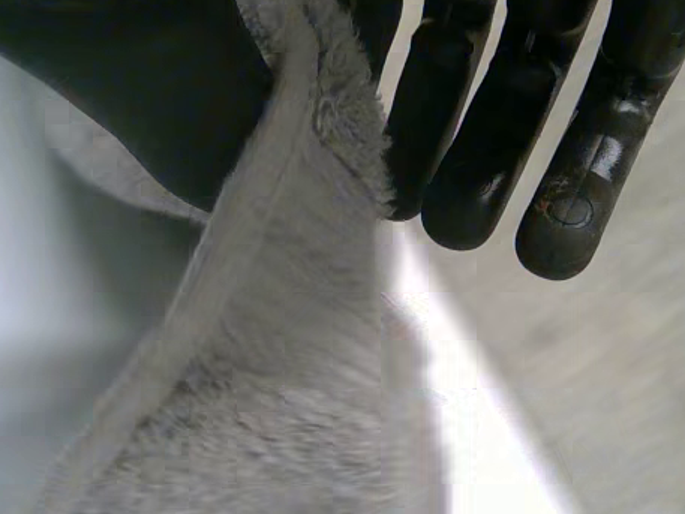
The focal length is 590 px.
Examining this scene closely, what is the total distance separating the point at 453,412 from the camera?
0.519m

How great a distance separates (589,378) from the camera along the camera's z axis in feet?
1.864

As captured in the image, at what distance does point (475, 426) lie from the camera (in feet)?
1.765

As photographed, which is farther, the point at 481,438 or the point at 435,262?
the point at 435,262

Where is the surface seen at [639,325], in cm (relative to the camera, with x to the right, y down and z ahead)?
(28.3, 6.6, 54.6)

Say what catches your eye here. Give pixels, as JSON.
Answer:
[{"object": "towel", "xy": [248, 477]}, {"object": "hem", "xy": [308, 164]}]

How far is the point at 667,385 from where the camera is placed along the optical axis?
53.3 centimetres

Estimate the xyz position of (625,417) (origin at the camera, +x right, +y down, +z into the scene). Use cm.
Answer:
(27.3, 15.5, 55.1)

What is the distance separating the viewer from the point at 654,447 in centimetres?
53.9

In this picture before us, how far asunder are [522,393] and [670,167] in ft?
0.866

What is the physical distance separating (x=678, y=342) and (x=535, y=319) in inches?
5.21

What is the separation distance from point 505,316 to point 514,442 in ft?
0.417

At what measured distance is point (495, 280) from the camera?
0.615 m

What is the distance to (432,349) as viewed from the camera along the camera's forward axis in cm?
56.0

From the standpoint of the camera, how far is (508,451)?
21.98 inches

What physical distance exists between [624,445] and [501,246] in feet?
0.750
